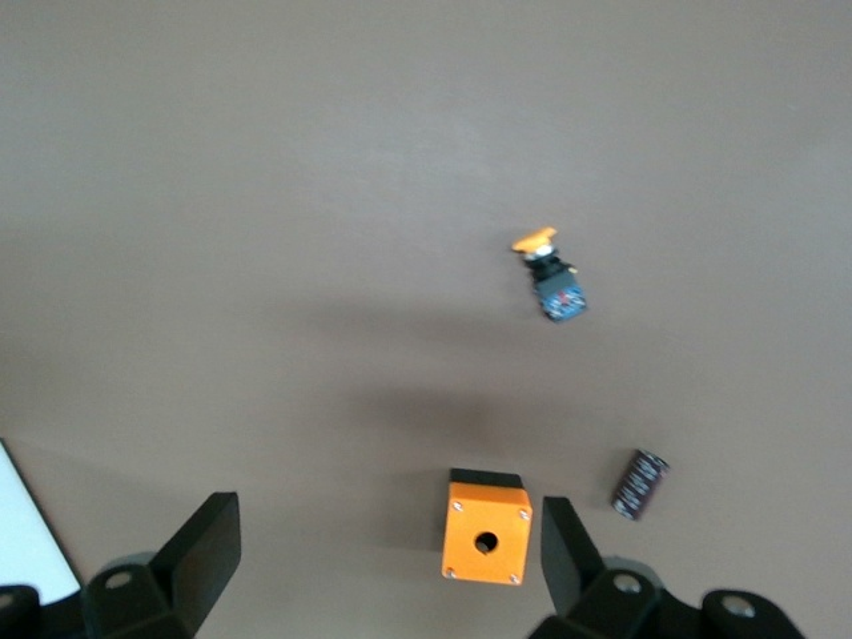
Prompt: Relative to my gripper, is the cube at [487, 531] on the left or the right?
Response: right

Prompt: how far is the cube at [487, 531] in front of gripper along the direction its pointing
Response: roughly 280 millimeters

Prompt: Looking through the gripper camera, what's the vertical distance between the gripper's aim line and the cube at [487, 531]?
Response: 163 millimeters down

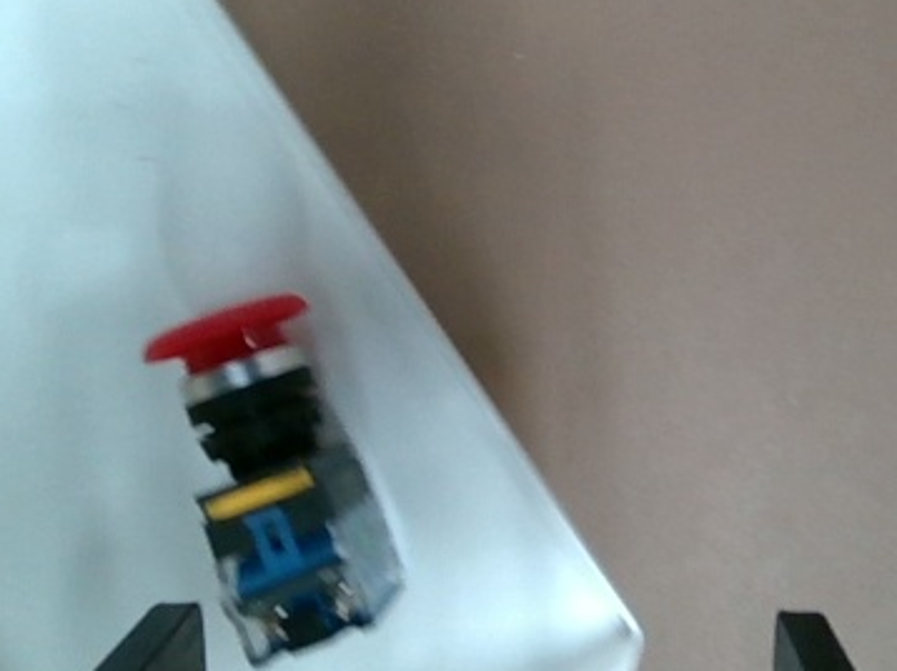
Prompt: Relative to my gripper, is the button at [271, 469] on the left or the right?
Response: left

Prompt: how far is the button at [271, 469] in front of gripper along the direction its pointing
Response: roughly 54 millimeters

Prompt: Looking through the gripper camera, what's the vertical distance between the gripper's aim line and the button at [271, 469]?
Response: 12 millimeters up

